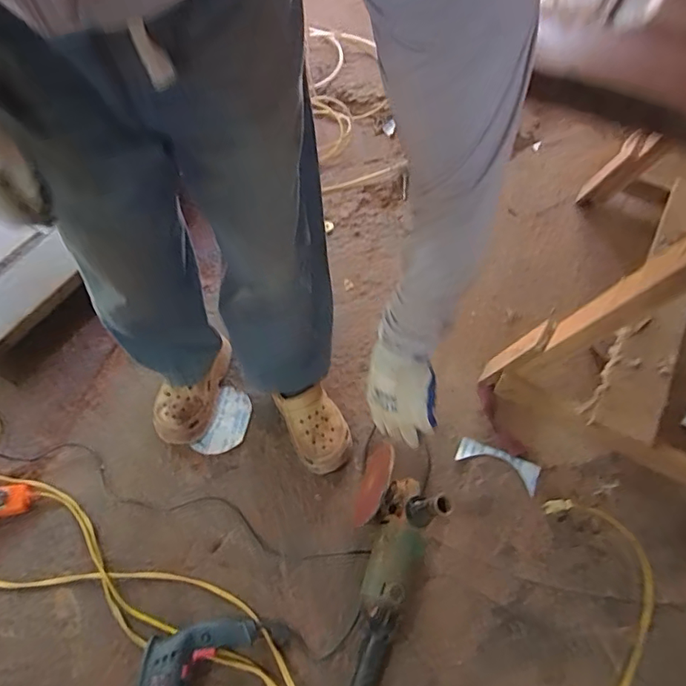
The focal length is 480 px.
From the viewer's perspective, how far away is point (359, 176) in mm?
1404

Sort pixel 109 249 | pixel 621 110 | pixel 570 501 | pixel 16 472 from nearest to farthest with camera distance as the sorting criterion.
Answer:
pixel 621 110
pixel 109 249
pixel 570 501
pixel 16 472

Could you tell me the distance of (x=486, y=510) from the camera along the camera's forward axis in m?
0.92

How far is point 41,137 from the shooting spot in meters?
0.54

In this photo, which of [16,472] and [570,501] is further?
[16,472]

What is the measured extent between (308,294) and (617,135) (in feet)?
3.79

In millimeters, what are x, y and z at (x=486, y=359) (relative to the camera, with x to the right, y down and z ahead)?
(336, 38, 1105)

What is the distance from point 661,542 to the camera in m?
0.87

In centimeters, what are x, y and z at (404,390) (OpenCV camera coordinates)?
(7.2, 5.5, 55.3)

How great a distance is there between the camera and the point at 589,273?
118.2 cm

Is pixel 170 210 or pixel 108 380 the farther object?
pixel 108 380

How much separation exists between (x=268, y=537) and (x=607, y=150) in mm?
1378

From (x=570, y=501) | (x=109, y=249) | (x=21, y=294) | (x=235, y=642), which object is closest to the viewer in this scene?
(x=109, y=249)

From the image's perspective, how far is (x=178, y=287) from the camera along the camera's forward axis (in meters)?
0.78

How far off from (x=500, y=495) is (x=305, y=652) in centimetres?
45.5

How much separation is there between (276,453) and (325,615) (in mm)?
317

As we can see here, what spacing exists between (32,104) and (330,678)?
3.058 ft

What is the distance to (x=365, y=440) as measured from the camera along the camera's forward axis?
1004mm

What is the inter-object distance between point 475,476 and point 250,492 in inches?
17.80

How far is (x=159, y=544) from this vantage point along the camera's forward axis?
3.029ft

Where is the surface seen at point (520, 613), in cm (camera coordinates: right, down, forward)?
(31.9, 48.6, 84.5)

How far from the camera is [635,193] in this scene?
1.23 metres

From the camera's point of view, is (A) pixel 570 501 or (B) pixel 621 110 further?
(A) pixel 570 501
